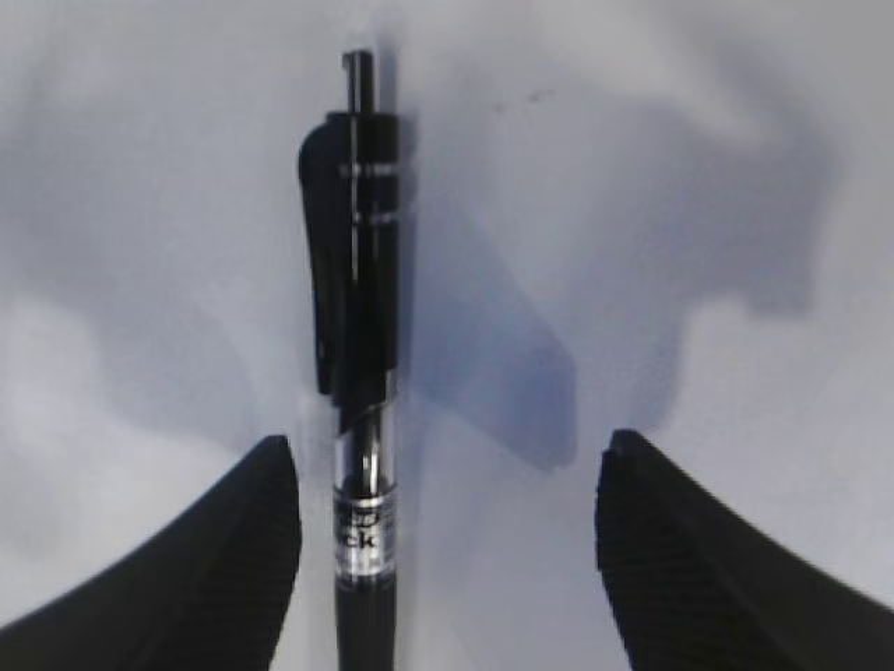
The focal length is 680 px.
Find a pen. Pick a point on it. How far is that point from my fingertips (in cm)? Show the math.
Where the fingertips would meet: pixel (443, 452), depth ≈ 12.1 cm
Pen: pixel (361, 364), depth ≈ 11.6 cm
Ahead = object depth - fingertip depth = 11.6 - 12.1 = -0.5 cm
Right of the fingertips ≈ -1.4 cm
Down from the fingertips ≈ -1.6 cm
Straight-line distance = √(ahead² + right² + down²) = √((-0.5)² + (-1.4)² + (-1.6)²) = 2.2 cm
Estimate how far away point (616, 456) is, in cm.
10.7
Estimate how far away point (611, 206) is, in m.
0.117
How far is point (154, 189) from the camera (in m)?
0.118
